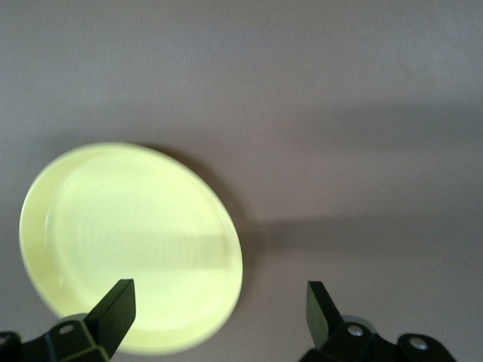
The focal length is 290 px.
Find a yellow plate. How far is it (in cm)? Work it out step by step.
Pixel: (129, 241)
Opposite edges: (29, 191), (236, 303)
Apparent size = sqrt((236 - 29)^2 + (303 - 191)^2) = 235 px
Real size: about 18.5 cm
Distance = focal length * real size / apparent size = 290 * 18.5 / 235 = 22.8 cm
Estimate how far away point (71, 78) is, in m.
0.212
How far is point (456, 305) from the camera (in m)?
0.227
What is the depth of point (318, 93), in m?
0.196
